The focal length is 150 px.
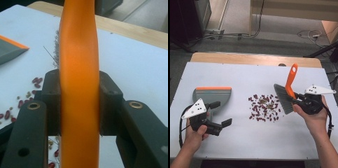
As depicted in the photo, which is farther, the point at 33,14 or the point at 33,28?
the point at 33,14

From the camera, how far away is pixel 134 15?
1.887 metres

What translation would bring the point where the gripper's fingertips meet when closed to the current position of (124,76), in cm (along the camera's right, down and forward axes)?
(8.3, -2.1, 19.1)

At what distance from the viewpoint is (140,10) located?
1.964m

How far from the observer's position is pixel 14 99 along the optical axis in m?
0.267

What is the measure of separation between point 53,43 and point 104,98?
336 millimetres

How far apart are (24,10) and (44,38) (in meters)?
0.215

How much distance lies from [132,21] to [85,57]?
1932mm

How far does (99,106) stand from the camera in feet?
0.256

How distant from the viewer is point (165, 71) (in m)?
0.312

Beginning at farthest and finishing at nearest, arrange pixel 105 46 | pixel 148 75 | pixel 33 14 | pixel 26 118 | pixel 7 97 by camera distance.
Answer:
pixel 33 14, pixel 105 46, pixel 148 75, pixel 7 97, pixel 26 118

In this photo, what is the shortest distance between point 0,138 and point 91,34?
0.199ft

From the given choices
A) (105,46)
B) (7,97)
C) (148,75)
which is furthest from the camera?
(105,46)

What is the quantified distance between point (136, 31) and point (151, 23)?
1524 millimetres

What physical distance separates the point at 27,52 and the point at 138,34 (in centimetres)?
29.2

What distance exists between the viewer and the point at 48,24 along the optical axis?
1.464 ft

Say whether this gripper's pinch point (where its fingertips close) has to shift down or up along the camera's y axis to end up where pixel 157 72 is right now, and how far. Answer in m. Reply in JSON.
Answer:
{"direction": "up", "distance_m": 0.029}

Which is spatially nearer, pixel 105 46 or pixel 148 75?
pixel 148 75

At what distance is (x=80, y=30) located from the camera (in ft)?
0.222

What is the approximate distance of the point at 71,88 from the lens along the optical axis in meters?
0.068

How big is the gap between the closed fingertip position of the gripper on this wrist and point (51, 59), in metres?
0.244

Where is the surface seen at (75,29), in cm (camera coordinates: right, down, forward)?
(-0.4, -2.4, 6.8)

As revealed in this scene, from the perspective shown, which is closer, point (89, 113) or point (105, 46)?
point (89, 113)

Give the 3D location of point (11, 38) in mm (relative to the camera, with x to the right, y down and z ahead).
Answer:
(-199, -125, 397)

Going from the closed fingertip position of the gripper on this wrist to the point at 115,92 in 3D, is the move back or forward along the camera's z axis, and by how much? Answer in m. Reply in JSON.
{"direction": "back", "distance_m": 0.036}

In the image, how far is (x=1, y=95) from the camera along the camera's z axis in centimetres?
27.3

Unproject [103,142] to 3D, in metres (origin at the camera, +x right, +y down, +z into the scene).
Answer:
(0.026, 0.083, 0.220)
